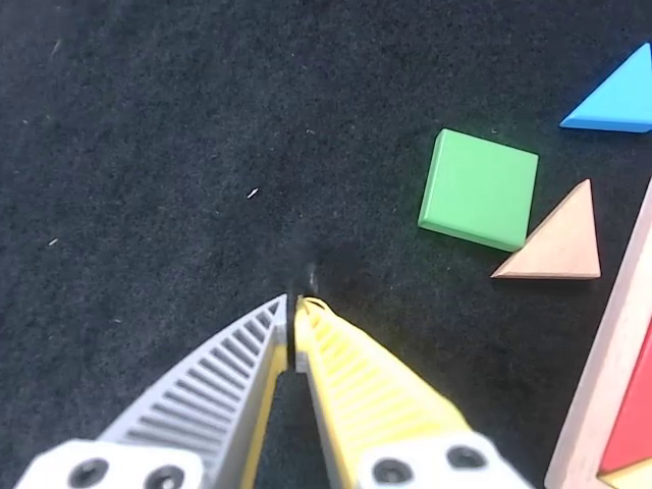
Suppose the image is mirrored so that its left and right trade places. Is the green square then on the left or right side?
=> left
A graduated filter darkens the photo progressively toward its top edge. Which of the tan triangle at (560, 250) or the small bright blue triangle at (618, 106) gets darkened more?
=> the small bright blue triangle
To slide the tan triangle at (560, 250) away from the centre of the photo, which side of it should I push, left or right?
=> left
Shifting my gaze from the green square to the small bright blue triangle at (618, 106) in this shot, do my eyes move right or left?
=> right
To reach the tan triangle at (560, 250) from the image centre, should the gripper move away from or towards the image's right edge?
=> towards
